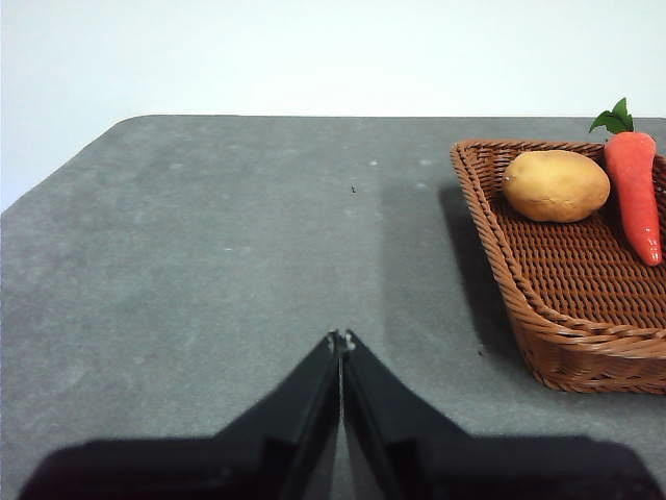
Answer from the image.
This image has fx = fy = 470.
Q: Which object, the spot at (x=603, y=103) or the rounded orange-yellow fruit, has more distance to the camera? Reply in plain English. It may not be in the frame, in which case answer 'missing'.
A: the spot at (x=603, y=103)
